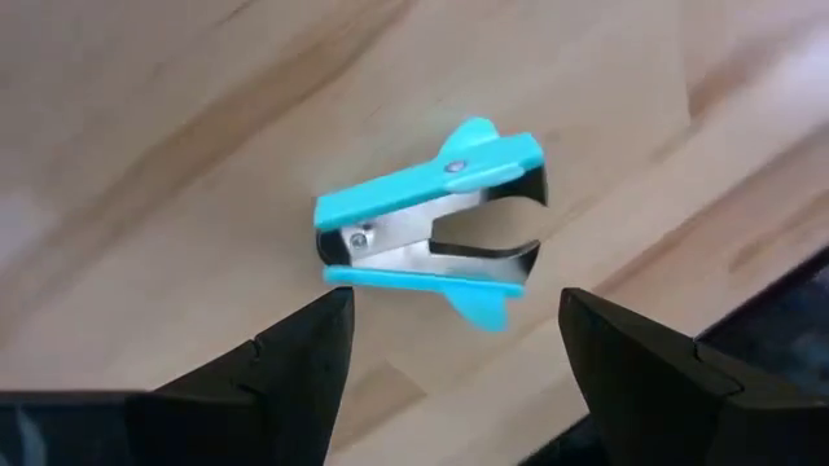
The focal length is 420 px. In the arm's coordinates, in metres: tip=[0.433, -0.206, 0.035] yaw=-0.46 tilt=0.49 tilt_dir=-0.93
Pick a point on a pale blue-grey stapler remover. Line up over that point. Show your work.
Pale blue-grey stapler remover: at (378, 250)
Going straight down, the gripper lands at: (453, 306)
Gap right in the picture ≈ -0.017 m
Gap up in the picture ≈ 0.018 m
Picture right, in the arm's axes = (cos(yaw), sin(yaw)) = (cos(-0.46), sin(-0.46)) = (0.896, -0.444)
Picture up, in the arm's axes = (-sin(yaw), cos(yaw)) = (0.444, 0.896)
Move = gap right · picture right + gap up · picture up = -0.017 · (0.896, -0.444) + 0.018 · (0.444, 0.896) = (-0.007, 0.024) m
Goal = tip + move = (0.433, -0.206) + (-0.007, 0.024) = (0.426, -0.182) m
Length of the move = √((-0.007)² + 0.024²) = 0.025 m
Already lined up (within 0.02 m)? 0.025 ≥ 0.02, so no
